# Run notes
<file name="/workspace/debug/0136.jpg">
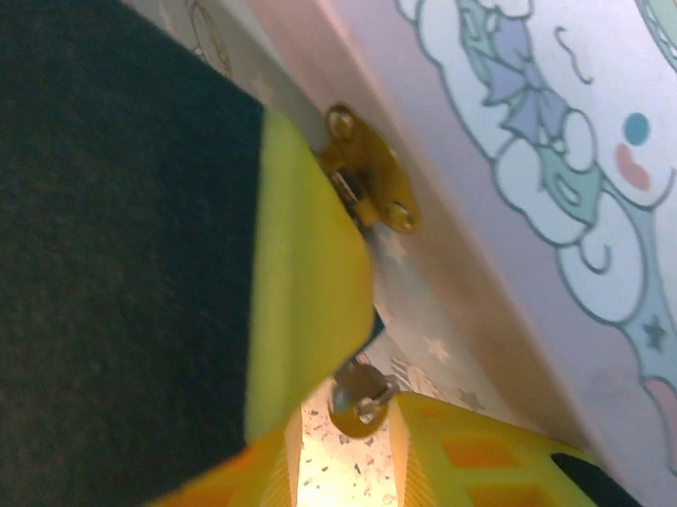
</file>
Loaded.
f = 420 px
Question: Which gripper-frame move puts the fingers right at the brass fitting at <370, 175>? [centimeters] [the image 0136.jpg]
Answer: Right: 0.3 centimetres, then up: 5.6 centimetres, then back: 0.7 centimetres.

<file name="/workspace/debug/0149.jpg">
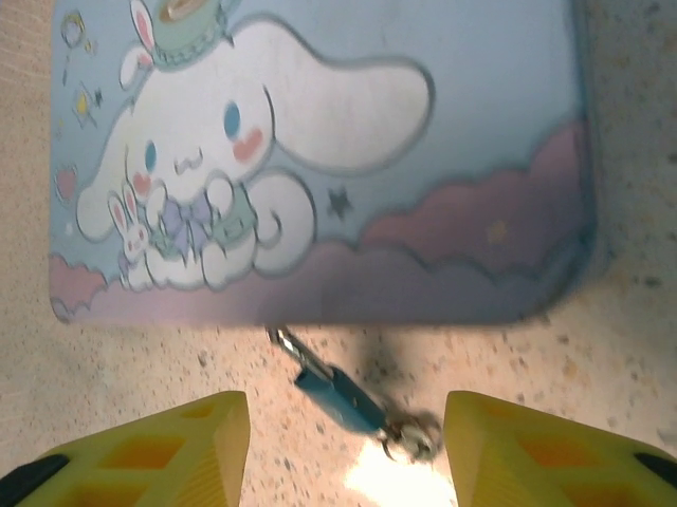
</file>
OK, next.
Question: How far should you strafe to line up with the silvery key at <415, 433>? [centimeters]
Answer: Right: 2.4 centimetres.

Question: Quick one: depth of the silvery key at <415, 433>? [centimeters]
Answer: 14.1 centimetres.

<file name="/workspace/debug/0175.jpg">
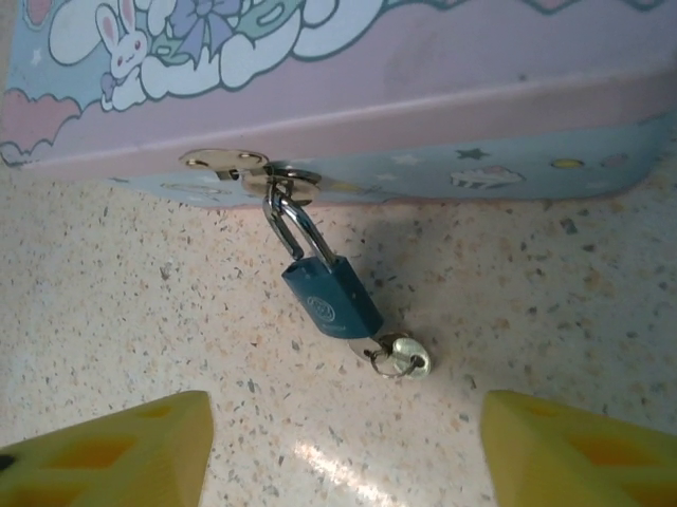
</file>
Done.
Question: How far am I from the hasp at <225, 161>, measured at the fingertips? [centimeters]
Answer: 6.2 centimetres.

